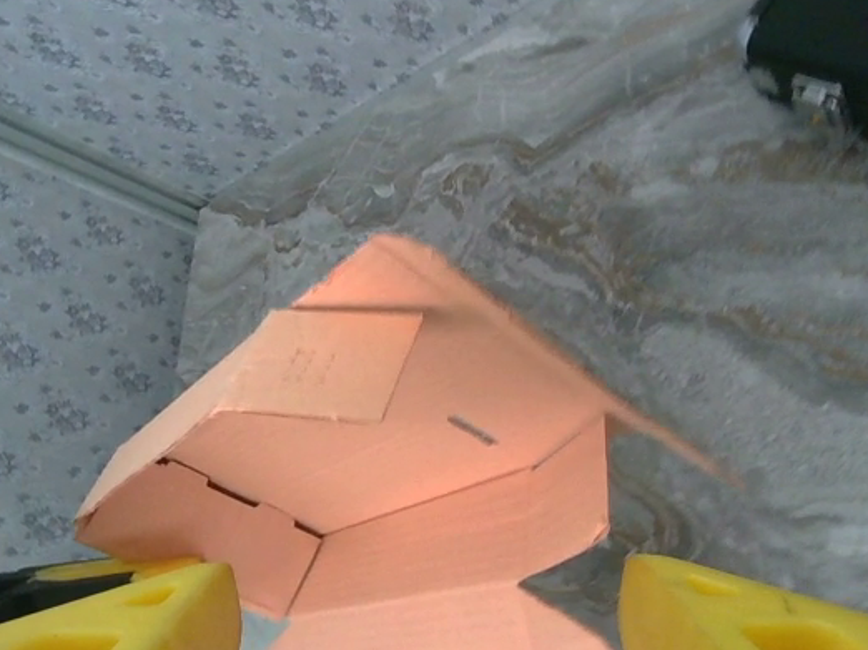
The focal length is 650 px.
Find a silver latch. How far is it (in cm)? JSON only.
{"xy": [817, 98], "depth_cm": 32.0}
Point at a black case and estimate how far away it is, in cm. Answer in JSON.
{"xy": [847, 35], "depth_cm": 29.8}
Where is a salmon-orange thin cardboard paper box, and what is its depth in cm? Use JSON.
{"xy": [389, 456], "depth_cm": 23.0}
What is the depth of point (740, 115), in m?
0.390
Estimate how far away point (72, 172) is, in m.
0.761
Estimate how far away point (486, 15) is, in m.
0.572
